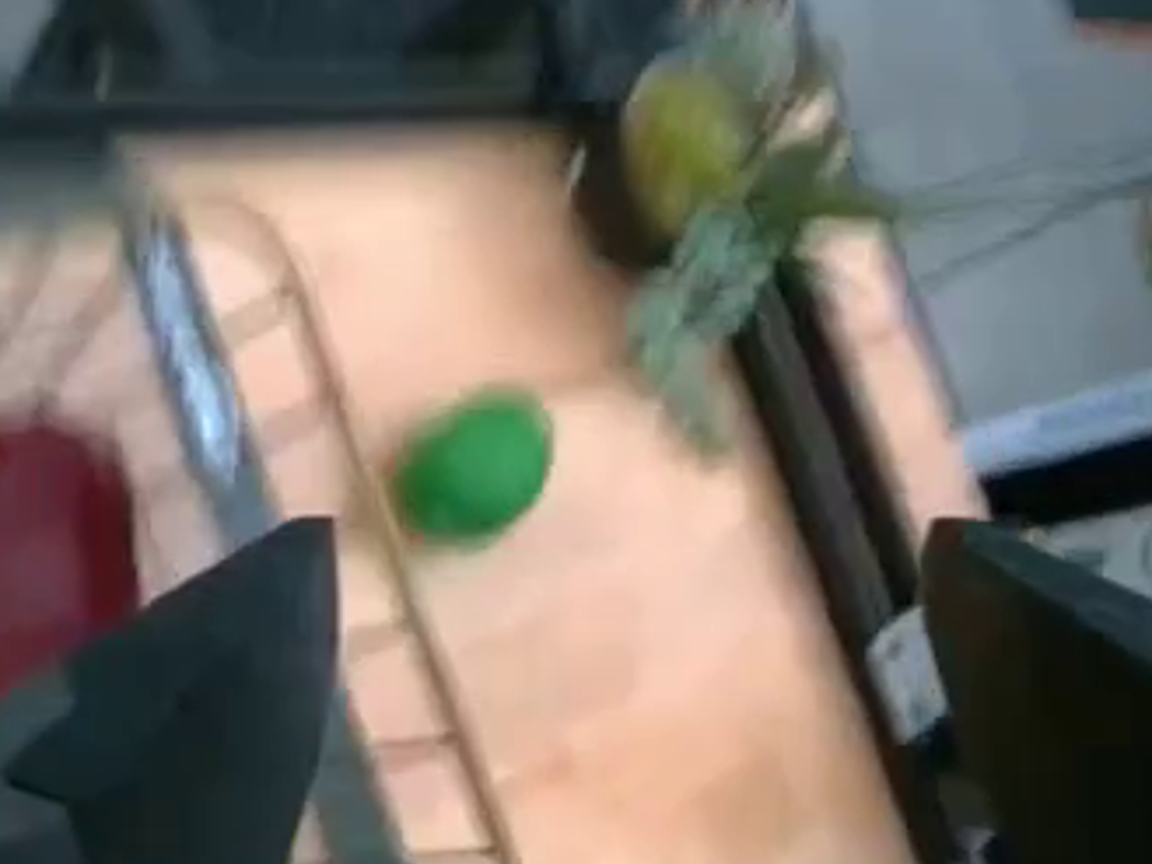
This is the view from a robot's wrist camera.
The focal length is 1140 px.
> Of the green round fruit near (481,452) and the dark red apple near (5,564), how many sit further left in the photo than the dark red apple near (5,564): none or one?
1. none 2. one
1
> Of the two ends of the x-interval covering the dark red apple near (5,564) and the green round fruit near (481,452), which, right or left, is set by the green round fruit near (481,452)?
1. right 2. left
1
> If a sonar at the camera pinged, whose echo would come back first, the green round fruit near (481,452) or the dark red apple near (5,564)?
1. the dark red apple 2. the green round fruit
1
